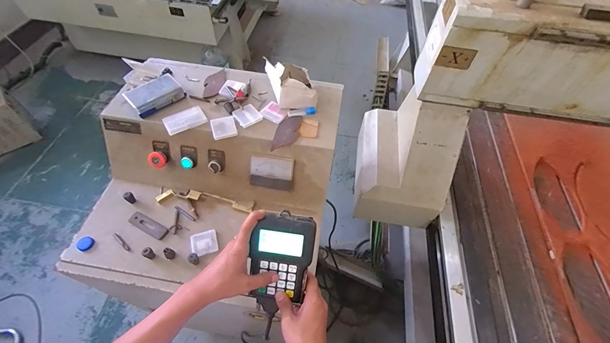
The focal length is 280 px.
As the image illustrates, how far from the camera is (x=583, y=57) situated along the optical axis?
62.4cm

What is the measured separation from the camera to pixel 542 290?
80.1cm

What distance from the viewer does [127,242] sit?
2.112 feet

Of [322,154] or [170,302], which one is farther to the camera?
[322,154]

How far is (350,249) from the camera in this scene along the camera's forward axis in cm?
162.6

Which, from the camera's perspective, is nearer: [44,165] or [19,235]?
[19,235]

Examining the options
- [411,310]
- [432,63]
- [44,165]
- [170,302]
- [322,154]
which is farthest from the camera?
[44,165]

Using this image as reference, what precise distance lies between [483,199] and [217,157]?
0.890 m

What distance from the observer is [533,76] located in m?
0.679

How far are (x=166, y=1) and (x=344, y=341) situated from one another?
220.2cm

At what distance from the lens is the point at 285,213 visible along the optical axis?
47.9 cm

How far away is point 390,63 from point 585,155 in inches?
60.57

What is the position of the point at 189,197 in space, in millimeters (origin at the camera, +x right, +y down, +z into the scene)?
(-280, 64, 685)

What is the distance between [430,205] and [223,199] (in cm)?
62.2

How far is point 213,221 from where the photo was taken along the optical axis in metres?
0.670

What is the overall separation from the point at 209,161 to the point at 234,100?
0.156 meters

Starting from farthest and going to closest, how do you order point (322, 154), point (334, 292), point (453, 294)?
point (334, 292), point (453, 294), point (322, 154)

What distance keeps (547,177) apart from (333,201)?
1.068 meters

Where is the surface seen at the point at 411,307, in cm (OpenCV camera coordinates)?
(47.2, 60.0, 125.4)

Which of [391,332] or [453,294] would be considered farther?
[391,332]

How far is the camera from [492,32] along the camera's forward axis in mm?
621

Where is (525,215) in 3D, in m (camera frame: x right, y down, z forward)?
(0.733, 0.148, 0.942)

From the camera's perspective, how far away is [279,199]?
0.690 m
